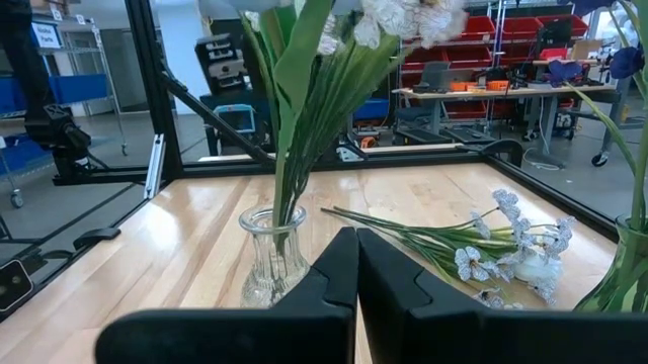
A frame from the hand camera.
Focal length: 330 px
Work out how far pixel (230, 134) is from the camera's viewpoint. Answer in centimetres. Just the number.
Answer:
71.9
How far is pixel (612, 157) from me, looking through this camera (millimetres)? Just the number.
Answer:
3125
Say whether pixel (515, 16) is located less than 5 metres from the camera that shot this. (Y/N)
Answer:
Y
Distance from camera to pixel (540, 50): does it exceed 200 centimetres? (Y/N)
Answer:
Y
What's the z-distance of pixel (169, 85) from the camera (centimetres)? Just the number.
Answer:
67.9
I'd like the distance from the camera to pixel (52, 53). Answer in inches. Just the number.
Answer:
134.9
